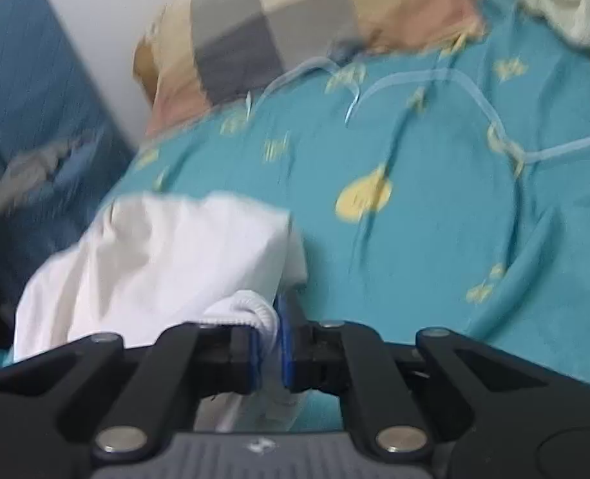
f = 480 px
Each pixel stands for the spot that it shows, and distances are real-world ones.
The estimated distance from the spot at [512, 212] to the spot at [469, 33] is 52 cm.
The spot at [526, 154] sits 43 cm from the camera.
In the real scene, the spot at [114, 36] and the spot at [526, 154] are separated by 116 cm, point to point.
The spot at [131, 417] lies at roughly 6 cm from the camera.
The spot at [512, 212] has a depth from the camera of 37 cm.
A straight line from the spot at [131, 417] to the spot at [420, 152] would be 49 cm long.
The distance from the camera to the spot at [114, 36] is 118 cm.
